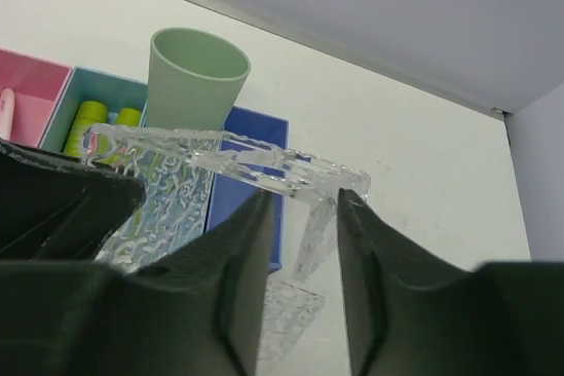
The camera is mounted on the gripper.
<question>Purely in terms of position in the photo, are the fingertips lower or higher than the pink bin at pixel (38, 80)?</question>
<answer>Lower</answer>
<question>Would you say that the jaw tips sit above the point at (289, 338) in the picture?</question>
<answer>Yes</answer>
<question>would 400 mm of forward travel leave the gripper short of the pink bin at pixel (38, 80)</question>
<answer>No</answer>
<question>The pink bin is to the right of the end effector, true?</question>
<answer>No</answer>
